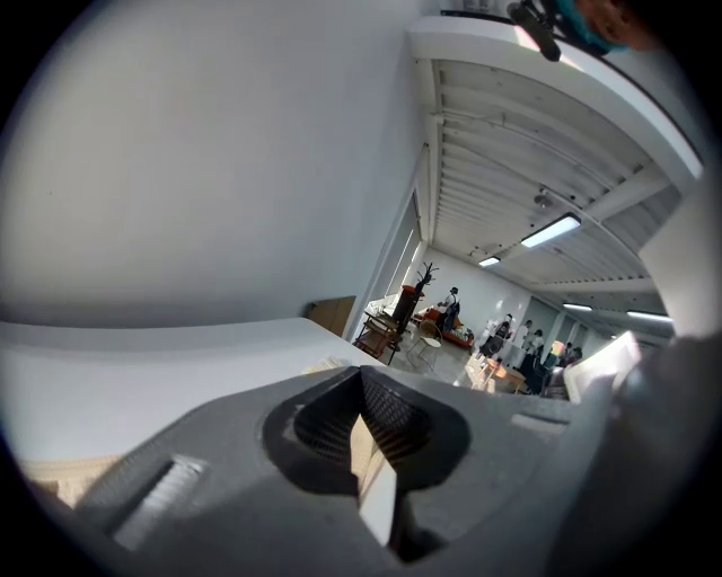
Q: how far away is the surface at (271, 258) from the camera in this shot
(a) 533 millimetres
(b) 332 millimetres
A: (a) 533 millimetres
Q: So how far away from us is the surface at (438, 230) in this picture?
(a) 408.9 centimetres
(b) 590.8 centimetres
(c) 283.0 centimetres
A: (a) 408.9 centimetres
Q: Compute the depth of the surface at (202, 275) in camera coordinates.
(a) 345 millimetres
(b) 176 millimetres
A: (a) 345 millimetres
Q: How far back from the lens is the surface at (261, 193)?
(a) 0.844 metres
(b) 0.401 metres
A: (b) 0.401 metres
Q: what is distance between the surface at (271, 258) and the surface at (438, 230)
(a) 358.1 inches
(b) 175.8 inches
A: (b) 175.8 inches
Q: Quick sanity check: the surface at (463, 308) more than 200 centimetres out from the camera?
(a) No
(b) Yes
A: (b) Yes
